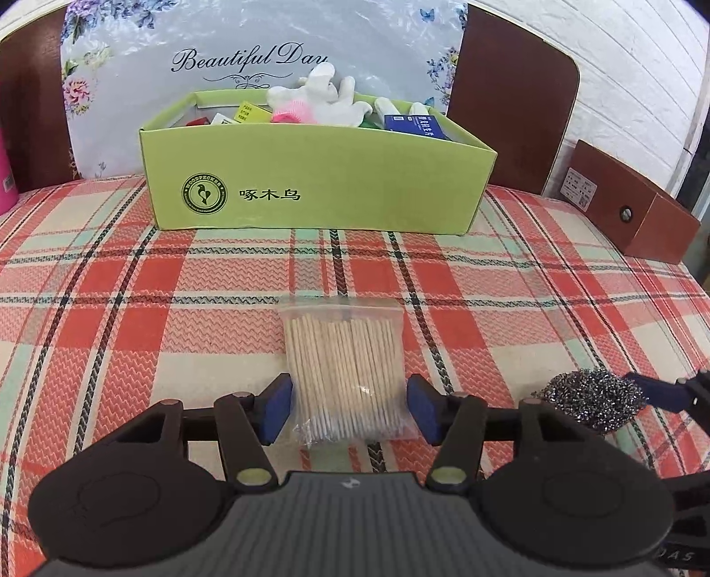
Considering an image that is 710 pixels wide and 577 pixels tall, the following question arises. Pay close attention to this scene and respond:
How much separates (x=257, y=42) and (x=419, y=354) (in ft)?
1.128

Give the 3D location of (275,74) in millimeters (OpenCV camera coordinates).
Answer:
(-81, -246, 292)

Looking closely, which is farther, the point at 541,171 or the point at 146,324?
the point at 541,171

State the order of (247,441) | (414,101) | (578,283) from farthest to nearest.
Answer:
1. (414,101)
2. (578,283)
3. (247,441)

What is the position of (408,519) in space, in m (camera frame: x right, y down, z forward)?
(0.010, 0.039, 0.048)

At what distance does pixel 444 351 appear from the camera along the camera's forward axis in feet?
0.645

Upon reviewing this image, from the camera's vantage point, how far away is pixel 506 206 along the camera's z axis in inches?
14.26

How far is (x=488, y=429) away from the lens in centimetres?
9.0

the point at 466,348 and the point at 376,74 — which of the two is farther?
the point at 376,74

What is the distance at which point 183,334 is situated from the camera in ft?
0.575

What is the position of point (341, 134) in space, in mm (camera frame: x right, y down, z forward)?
(-6, -115, 208)

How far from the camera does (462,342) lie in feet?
0.672

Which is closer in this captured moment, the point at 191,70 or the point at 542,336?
the point at 542,336

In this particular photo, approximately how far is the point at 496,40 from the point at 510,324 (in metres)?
0.352

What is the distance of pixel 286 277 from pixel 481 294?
0.481ft

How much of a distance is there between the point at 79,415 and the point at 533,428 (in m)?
0.205

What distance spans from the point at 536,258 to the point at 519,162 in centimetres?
20.6

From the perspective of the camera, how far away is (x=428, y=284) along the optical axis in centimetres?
23.9

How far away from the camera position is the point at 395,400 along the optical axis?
15.3 centimetres

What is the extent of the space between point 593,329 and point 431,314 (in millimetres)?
168

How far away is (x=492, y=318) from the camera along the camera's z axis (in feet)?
0.743

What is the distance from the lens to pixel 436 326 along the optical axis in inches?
8.31

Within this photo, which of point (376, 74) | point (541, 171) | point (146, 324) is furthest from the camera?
point (541, 171)
